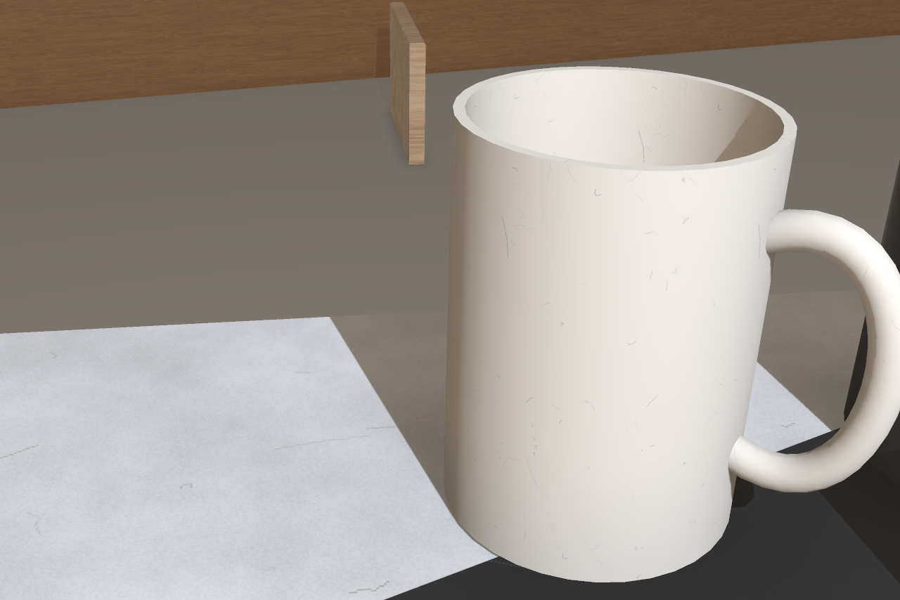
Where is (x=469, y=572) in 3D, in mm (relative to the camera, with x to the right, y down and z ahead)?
(5, 72, 285)

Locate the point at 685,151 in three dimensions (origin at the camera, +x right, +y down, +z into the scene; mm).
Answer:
(66, -42, 305)

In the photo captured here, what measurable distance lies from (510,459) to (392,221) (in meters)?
2.351

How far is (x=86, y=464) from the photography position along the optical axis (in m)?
0.326

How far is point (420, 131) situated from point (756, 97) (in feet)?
8.746

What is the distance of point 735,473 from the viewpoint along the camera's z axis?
0.286 m

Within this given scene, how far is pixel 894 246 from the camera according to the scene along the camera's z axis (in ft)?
1.032

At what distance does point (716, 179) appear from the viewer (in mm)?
235

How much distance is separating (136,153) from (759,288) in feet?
9.574

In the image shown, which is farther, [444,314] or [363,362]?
[444,314]

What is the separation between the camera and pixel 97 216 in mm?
2598

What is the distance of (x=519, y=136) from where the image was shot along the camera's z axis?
0.304 metres

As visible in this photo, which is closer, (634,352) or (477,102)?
(634,352)

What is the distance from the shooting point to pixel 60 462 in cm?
32.6

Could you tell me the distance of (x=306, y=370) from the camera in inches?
14.85

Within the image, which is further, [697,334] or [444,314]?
[444,314]

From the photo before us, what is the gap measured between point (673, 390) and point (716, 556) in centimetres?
6.2
